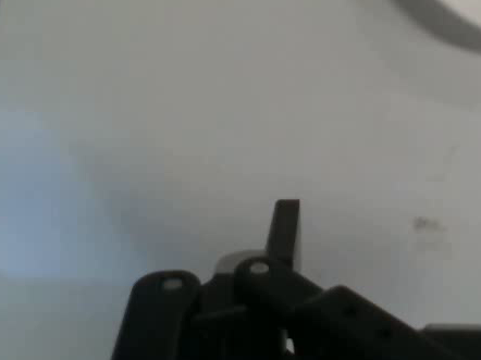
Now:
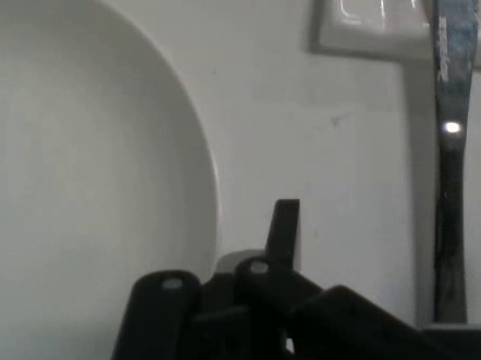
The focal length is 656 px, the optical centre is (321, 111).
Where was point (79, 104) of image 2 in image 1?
out of view
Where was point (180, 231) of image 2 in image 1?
out of view
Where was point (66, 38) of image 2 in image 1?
out of view
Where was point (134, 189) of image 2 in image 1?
out of view
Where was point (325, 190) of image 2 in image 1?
out of view
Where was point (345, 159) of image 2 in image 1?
out of view
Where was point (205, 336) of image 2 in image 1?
on the gripper
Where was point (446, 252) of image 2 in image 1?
out of view
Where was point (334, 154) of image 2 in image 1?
out of view
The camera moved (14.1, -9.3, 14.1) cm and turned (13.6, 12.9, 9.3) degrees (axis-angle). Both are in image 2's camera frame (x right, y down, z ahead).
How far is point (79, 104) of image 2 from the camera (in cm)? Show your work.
Match in image 1: out of view, so can't triangulate
Estimated depth ≈ 23.4 cm
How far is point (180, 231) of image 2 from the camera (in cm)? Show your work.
Match in image 1: out of view, so can't triangulate
Estimated depth ≈ 22.2 cm
